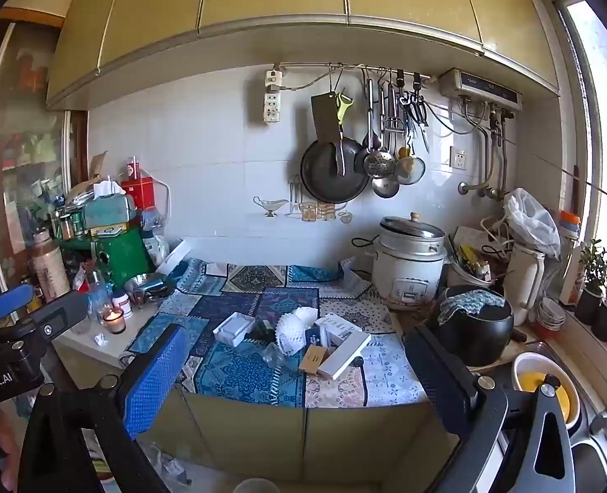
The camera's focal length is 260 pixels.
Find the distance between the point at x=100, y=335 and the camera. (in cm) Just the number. 52.6
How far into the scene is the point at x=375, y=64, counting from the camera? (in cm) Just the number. 67.5
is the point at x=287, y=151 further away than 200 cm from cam no
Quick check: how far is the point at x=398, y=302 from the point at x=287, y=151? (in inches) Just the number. 24.5
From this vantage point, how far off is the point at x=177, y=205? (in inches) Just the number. 36.9
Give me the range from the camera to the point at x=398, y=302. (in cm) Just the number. 73.9
